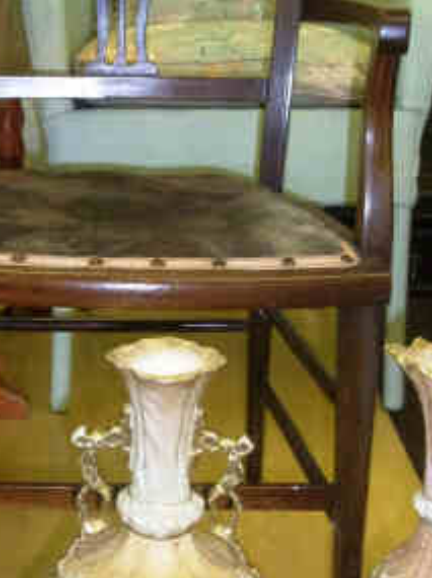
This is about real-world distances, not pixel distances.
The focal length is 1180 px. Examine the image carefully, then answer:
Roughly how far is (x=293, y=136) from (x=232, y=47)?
0.17 meters

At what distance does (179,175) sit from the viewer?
126cm

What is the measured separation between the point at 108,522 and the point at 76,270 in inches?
8.1

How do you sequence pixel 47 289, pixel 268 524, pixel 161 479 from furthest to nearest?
pixel 268 524, pixel 47 289, pixel 161 479

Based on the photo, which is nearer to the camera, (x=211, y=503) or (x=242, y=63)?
(x=211, y=503)

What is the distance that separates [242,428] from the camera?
5.42 ft

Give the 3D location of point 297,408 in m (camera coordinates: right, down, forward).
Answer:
(0.12, 0.18, 1.77)

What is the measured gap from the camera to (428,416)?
2.61 ft

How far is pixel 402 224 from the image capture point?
1.69 metres

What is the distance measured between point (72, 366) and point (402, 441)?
0.52 metres

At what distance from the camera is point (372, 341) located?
1002 millimetres

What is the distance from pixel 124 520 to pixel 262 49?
1.17 meters

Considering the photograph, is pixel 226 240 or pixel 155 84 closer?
pixel 226 240

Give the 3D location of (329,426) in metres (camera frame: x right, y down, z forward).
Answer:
(0.16, 0.20, 1.71)

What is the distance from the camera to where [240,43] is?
1813mm

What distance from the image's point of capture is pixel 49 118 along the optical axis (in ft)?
5.27

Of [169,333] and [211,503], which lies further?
[169,333]

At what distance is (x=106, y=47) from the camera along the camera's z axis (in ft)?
4.24

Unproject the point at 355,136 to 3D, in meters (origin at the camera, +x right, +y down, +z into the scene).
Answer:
(0.20, -0.22, 1.75)

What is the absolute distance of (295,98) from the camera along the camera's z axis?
68.6 inches

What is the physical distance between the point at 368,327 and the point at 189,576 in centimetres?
32

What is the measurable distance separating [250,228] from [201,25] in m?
0.93

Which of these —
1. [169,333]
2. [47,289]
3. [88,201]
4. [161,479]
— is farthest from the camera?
[169,333]
